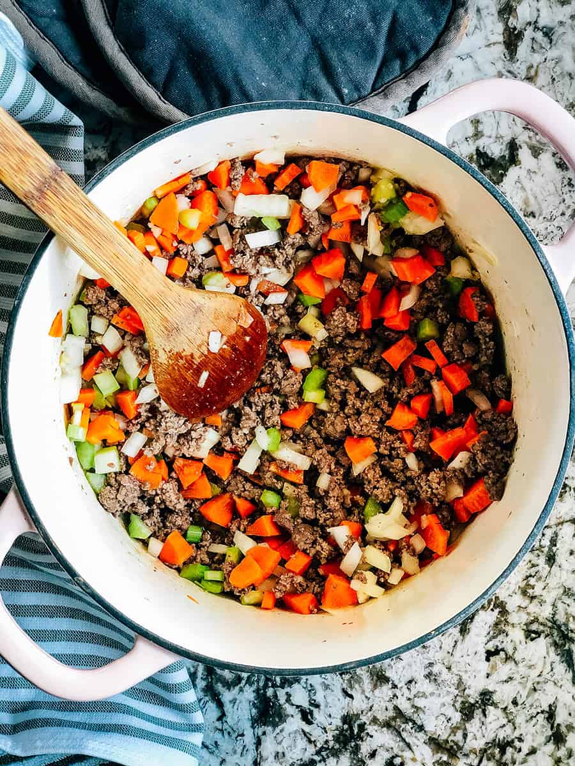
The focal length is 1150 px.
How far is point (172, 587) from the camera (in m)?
0.574
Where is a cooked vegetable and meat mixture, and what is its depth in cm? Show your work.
Pixel: (319, 398)
Opposite edges: (284, 605), (319, 161)
Apparent size = √((319 - 284)² + (605 - 161)²) = 445 px
Physical size ≈ 22.6 cm
Depth = focal length · physical size / apparent size = 1150 · 22.6 / 445 = 58.4 cm
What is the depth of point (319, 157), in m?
0.564
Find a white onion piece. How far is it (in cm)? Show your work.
Pixel: (262, 205)
Opposite edges: (234, 204), (289, 206)
Apparent size = √((289 - 234)² + (206 - 204)²) = 55 px
Physical size ≈ 2.7 cm
Depth = focal length · physical size / apparent size = 1150 · 2.7 / 55 = 56.5 cm
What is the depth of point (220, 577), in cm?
58.0
